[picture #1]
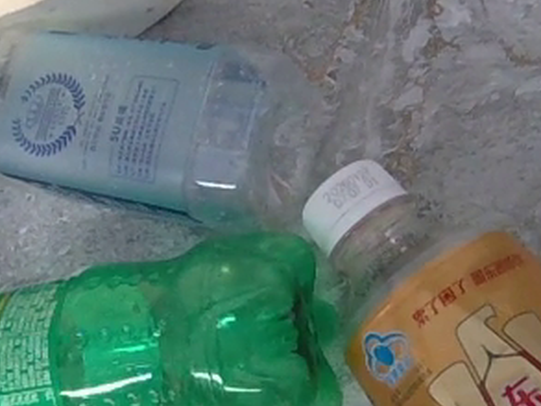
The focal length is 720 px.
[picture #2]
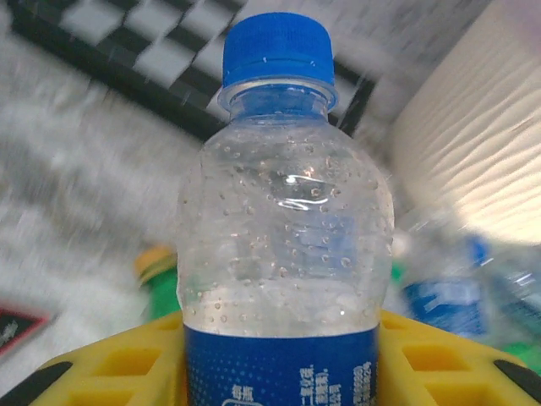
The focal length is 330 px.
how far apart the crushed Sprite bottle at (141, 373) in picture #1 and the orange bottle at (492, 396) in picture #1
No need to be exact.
I'd say 4 inches.
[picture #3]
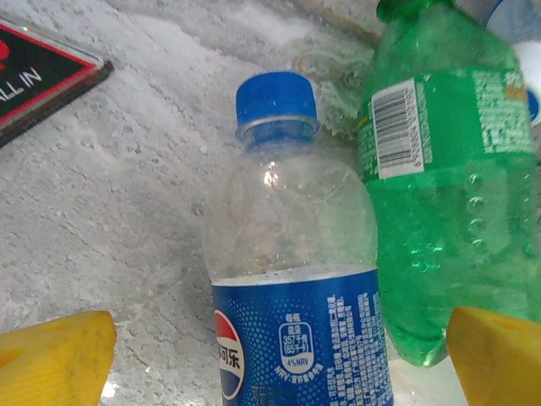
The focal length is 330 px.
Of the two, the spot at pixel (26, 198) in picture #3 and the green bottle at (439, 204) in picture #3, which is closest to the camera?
Closer: the green bottle at (439, 204) in picture #3
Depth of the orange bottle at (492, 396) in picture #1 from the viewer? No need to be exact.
I'd estimate 7 inches.
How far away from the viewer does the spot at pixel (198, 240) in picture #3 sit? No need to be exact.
Close to 6 inches.
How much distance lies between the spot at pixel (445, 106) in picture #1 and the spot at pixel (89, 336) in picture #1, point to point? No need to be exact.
About 5 inches.
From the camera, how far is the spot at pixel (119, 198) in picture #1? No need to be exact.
Maybe 9 inches.
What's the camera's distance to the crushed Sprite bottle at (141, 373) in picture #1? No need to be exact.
8 inches.
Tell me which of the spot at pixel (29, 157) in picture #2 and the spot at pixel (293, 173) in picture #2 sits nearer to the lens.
The spot at pixel (293, 173) in picture #2, I think.
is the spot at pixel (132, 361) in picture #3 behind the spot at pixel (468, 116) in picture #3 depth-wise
Yes
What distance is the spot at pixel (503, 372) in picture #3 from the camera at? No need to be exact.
Maybe 3 inches.
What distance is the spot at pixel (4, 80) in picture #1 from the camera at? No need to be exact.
Close to 10 inches.
